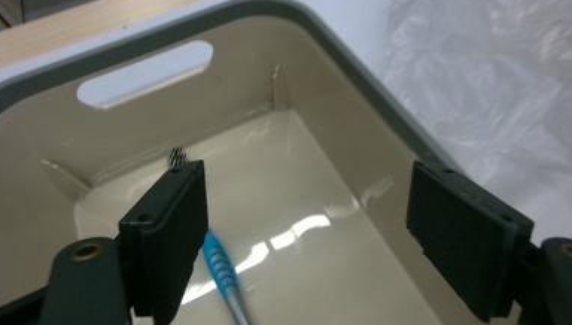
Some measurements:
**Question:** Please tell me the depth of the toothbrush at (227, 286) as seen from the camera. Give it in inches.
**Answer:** 7 in.

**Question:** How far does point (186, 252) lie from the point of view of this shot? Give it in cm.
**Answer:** 8 cm.

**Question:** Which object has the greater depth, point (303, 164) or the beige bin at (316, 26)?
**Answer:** Point (303, 164).

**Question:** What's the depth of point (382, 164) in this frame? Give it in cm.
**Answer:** 17 cm.

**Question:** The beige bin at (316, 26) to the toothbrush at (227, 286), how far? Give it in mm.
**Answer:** 150 mm.

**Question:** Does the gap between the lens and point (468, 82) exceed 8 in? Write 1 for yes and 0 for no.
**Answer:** 1

